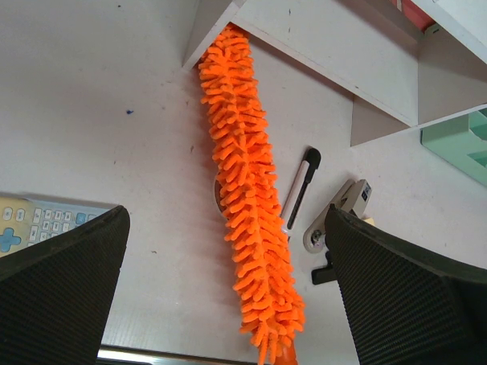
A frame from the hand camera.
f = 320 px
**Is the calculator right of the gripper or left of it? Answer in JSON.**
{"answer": "left"}

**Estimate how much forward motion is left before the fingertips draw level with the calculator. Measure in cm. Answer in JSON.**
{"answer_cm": 7}

